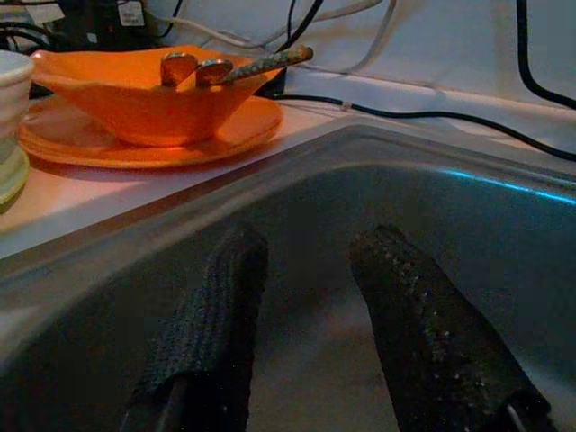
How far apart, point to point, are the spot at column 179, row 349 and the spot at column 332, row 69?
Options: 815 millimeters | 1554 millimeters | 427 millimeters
427 millimeters
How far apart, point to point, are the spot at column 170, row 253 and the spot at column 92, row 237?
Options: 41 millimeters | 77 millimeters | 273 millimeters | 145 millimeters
41 millimeters
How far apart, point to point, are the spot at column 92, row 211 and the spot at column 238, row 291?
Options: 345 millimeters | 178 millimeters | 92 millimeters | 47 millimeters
178 millimeters
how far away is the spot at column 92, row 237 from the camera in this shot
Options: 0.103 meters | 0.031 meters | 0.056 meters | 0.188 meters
0.188 meters
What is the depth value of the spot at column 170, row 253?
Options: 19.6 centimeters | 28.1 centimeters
19.6 centimeters
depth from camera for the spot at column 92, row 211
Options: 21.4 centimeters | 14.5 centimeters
21.4 centimeters
